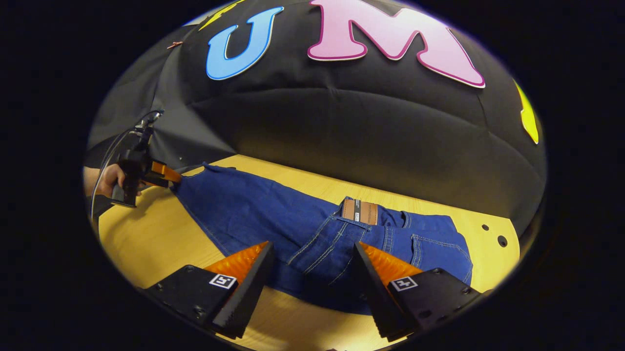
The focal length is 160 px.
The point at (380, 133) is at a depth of 0.273 m.
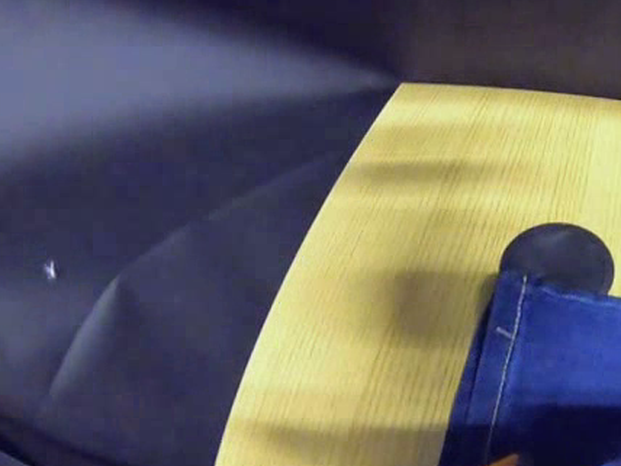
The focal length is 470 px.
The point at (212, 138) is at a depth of 0.312 m.
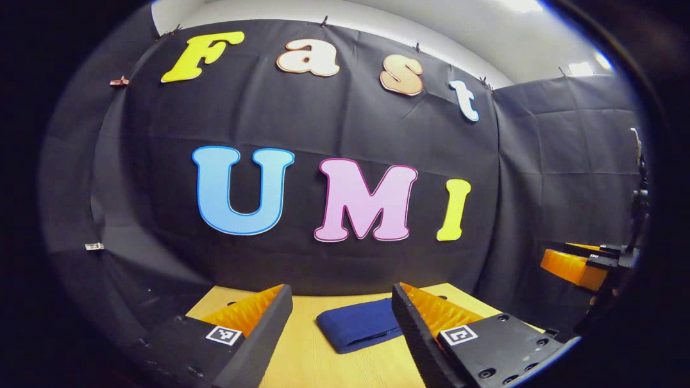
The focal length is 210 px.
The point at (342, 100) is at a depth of 0.678 m.
